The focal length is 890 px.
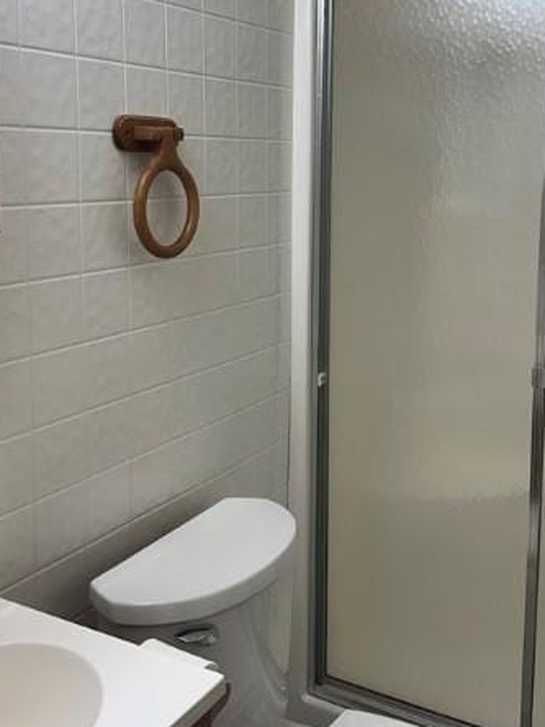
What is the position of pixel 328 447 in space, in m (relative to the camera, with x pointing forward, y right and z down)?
(2.28, 0.14, 0.21)

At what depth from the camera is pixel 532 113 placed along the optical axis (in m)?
1.83

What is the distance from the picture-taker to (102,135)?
1511 millimetres

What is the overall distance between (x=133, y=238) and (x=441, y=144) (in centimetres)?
78

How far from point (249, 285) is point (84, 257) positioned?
561 millimetres

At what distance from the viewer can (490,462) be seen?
2053 millimetres

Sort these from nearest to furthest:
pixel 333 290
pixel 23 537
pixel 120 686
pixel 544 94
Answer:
pixel 120 686 < pixel 23 537 < pixel 544 94 < pixel 333 290

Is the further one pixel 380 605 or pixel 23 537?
pixel 380 605

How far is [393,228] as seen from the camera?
2089 mm

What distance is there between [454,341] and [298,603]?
2.65 ft

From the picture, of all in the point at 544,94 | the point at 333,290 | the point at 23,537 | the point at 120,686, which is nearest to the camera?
the point at 120,686

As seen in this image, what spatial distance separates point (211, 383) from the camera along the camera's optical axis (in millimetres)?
1915

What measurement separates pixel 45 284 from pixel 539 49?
1120 millimetres

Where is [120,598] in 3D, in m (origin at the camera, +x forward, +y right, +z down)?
(1.47, -0.24, 0.37)

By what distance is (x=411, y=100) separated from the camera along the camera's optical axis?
6.55ft

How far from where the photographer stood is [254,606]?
5.26ft

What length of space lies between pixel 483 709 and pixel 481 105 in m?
1.39

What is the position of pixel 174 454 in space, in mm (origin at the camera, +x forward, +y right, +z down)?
(1818, -197, 179)

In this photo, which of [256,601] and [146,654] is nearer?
[146,654]

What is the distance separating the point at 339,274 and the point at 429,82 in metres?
0.51

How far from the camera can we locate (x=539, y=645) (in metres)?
2.07

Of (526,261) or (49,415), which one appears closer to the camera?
(49,415)

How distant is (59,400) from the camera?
1.52 metres
